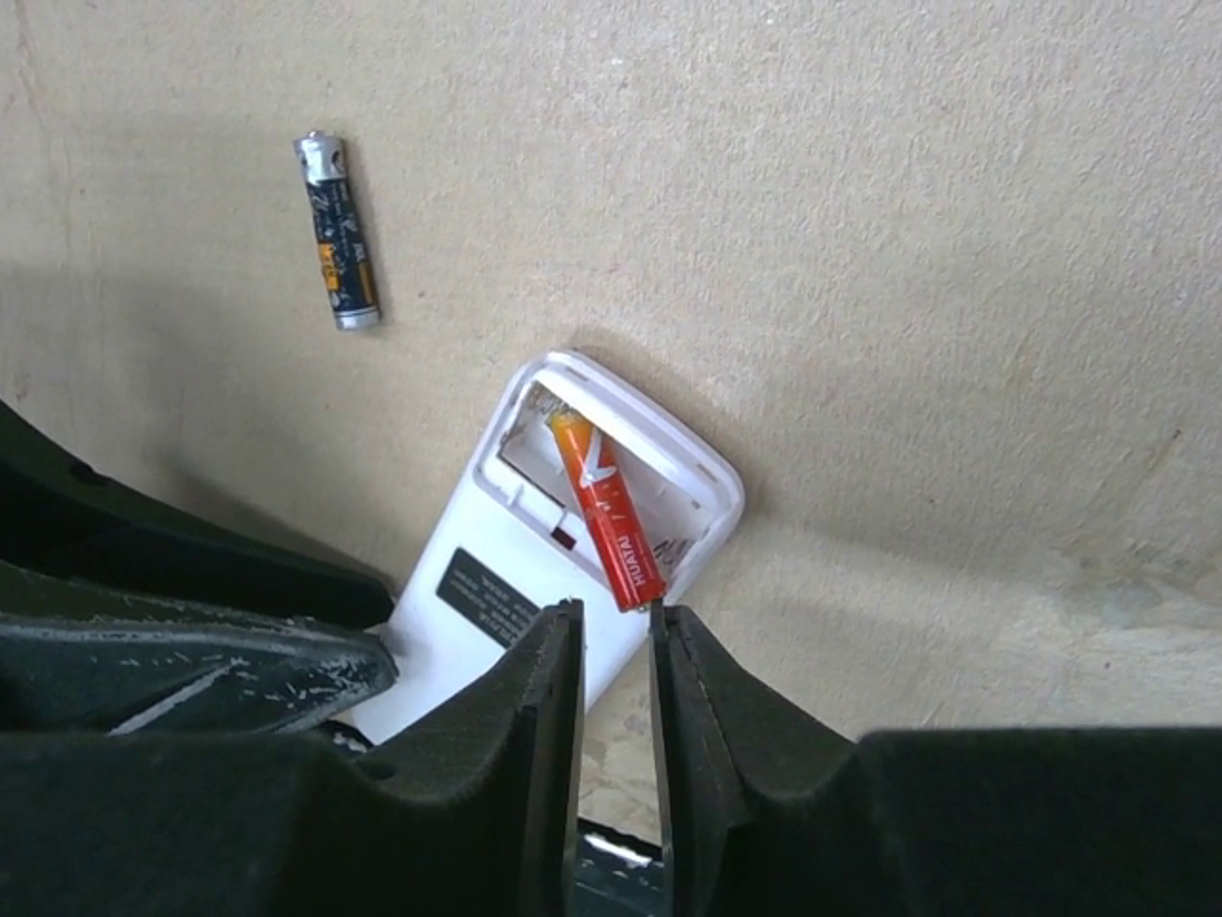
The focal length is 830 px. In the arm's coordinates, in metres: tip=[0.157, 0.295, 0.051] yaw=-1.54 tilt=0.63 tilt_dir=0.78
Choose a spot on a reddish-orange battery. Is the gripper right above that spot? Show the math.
Reddish-orange battery: at (587, 449)
Spot straight below the gripper: (669, 563)
Gap right in the image ≈ -0.018 m
Gap up in the image ≈ 0.023 m
Image right, in the arm's axes = (cos(yaw), sin(yaw)) = (cos(-1.54), sin(-1.54)) = (0.031, -1.000)
Image up, in the arm's axes = (-sin(yaw), cos(yaw)) = (1.000, 0.031)
Move = gap right × image right + gap up × image up = -0.018 × (0.031, -1.000) + 0.023 × (1.000, 0.031) = (0.022, 0.019) m
Goal = tip + move = (0.157, 0.295) + (0.022, 0.019) = (0.179, 0.314) m
Length of the move = √(0.022² + 0.019²) = 0.029 m
Lined up (within 0.02 m)? 0.029 ≥ 0.02, so no
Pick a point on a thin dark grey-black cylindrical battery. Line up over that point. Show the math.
Thin dark grey-black cylindrical battery: at (340, 237)
Spot straight below the gripper: (669, 563)
Gap right in the image ≈ -0.082 m
Gap up in the image ≈ 0.061 m
Image right, in the arm's axes = (cos(yaw), sin(yaw)) = (cos(-1.54), sin(-1.54)) = (0.031, -1.000)
Image up, in the arm's axes = (-sin(yaw), cos(yaw)) = (1.000, 0.031)
Move = gap right × image right + gap up × image up = -0.082 × (0.031, -1.000) + 0.061 × (1.000, 0.031) = (0.058, 0.084) m
Goal = tip + move = (0.157, 0.295) + (0.058, 0.084) = (0.215, 0.379) m
Length of the move = √(0.058² + 0.084²) = 0.102 m
Lined up before moving (within 0.02 m)? 0.102 ≥ 0.02, so no
